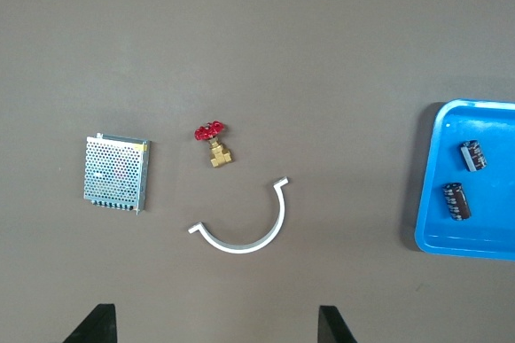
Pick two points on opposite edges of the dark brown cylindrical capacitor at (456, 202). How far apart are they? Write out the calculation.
Physical size ≈ 6.5 cm
Edge pixels: (450, 184), (462, 219)
Size in the image = √((462 - 450)² + (219 - 184)²) = 37 px
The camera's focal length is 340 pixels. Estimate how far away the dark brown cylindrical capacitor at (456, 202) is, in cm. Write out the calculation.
Depth = focal length · physical size / size in the image = 340 · 6.5 / 37 = 59.7 cm
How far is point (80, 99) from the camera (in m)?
0.61
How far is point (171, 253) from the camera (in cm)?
65.3
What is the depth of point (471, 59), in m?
0.57
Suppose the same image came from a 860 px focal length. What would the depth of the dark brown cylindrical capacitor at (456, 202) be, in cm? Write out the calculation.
Depth = focal length · physical size / size in the image = 860 · 6.5 / 37 = 151.1 cm
